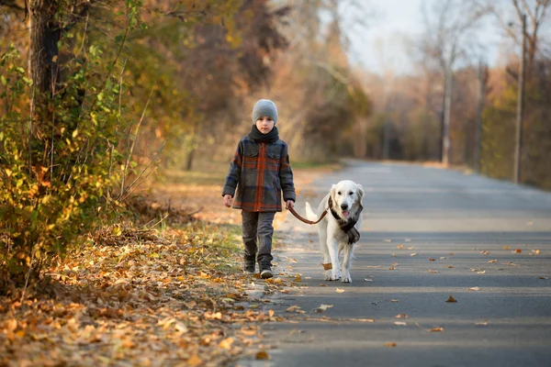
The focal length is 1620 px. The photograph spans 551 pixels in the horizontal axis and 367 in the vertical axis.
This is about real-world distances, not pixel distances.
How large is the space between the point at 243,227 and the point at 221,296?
3095 millimetres

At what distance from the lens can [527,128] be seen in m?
68.7

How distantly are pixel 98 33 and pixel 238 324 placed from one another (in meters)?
16.5

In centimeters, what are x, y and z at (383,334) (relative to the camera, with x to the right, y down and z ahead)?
(85, 119, 1272)

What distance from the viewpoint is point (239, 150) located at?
59.4ft

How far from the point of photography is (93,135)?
15.0m

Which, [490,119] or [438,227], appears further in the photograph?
[490,119]

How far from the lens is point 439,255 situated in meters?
22.6

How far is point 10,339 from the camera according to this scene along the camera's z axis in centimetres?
1101

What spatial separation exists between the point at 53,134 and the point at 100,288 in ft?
4.93

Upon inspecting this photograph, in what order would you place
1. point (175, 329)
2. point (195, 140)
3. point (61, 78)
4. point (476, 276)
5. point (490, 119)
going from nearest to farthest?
point (175, 329) → point (476, 276) → point (61, 78) → point (195, 140) → point (490, 119)

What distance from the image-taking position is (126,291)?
14711 mm

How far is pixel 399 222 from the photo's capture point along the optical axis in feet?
105

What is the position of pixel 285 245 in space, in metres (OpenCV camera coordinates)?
(0.15, 0.94, 24.64)

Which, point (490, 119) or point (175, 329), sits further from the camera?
point (490, 119)

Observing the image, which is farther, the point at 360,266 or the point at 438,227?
the point at 438,227

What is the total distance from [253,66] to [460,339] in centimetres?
4960

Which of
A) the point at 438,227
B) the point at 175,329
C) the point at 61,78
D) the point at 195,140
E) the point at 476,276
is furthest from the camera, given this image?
the point at 195,140

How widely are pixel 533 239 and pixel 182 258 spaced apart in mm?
9432

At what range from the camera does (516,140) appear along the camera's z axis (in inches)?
2618

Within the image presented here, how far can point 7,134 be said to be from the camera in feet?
48.6

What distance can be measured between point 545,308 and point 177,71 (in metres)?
37.9

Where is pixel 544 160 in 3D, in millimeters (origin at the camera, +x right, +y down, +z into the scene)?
(10820, -943, 65125)
